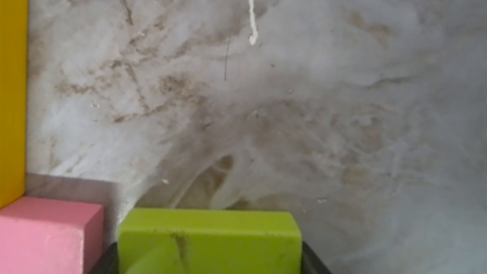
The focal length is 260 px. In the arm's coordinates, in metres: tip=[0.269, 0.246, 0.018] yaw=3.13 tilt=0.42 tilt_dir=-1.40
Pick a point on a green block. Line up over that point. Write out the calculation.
Green block: pixel (205, 264)
Where the gripper would land: (211, 256)
Gap right in the image ~ -0.001 m
Gap up in the image ~ 0.004 m
Image right, in the arm's axes = (cos(yaw), sin(yaw)) = (cos(3.13), sin(3.13)) = (-1.000, 0.012)
Image up, in the arm's axes = (-sin(yaw), cos(yaw)) = (-0.012, -1.000)
Move = gap right * image right + gap up * image up = -0.001 * (-1.000, 0.012) + 0.004 * (-0.012, -1.000) = (0.001, -0.004) m
New position = tip + move = (0.269, 0.246) + (0.001, -0.004) = (0.270, 0.242) m
Distance to move = sqrt(0.001**2 + (-0.004)**2) = 0.004 m
Lined up to begin with (within 0.02 m)? 0.004 < 0.02, so yes
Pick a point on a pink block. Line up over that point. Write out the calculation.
Pink block: pixel (23, 251)
Where the gripper would land: (211, 256)
Gap right in the image ~ -0.063 m
Gap up in the image ~ 0.005 m
Image right, in the arm's axes = (cos(yaw), sin(yaw)) = (cos(3.13), sin(3.13)) = (-1.000, 0.012)
Image up, in the arm's axes = (-sin(yaw), cos(yaw)) = (-0.012, -1.000)
Move = gap right * image right + gap up * image up = -0.063 * (-1.000, 0.012) + 0.005 * (-0.012, -1.000) = (0.063, -0.006) m
New position = tip + move = (0.269, 0.246) + (0.063, -0.006) = (0.332, 0.240) m
Distance to move = sqrt(0.063**2 + (-0.006)**2) = 0.063 m
Lined up to begin with (within 0.02 m)? 0.063 >= 0.02, so no
